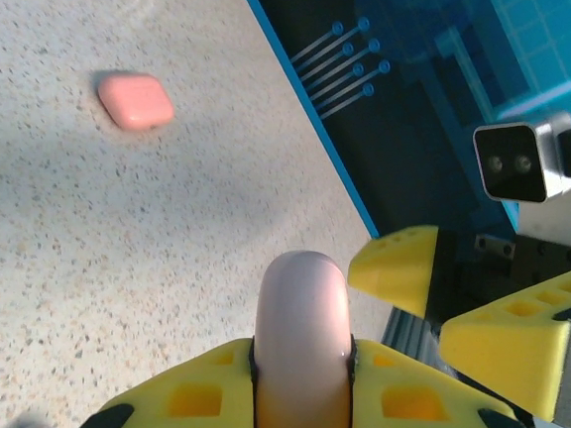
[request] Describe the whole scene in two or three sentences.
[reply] A gripper with yellow fingers holds a smooth, rounded, pale pinkish object above a light speckled surface. A small coral-pink object with rounded corners lies on the surface towards the upper left. On the right there is a dark panel with blue edges and line patterns, along with another set of yellow fingers and a small device with two round lenses.
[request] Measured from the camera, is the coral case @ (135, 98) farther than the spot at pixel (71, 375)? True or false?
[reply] True.
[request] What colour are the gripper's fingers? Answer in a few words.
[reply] Bright yellow
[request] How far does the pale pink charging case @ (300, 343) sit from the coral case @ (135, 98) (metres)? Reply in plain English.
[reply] 0.279 m or so.
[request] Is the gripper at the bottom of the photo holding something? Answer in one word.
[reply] Yes
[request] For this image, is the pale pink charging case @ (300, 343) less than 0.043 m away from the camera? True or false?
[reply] False.
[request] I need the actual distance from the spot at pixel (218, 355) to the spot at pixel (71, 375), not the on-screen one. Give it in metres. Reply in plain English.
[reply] Around 0.175 m, point to point.
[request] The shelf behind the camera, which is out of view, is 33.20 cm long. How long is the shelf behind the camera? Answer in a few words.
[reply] 33.20 cm
